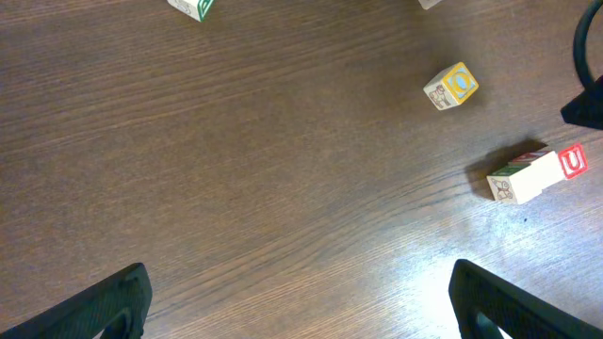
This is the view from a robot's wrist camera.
**If someone pokes the right side of the yellow-faced cube at pixel <450, 88> from the camera's perspective, does it slide farther or closer with respect to the red-edged block at pixel <572, 156>?**
farther

**Supposing the image were spun a quarter turn four times, would the red-edged block at pixel <572, 156> lie to the left or right of the yellow-faced cube at pixel <450, 88>?**
right

**Suppose the gripper picks items starting from the bottom of the frame and working up. Which of the yellow-faced cube at pixel <450, 88> or the red-edged block at pixel <572, 156> does it pick first?**
the red-edged block

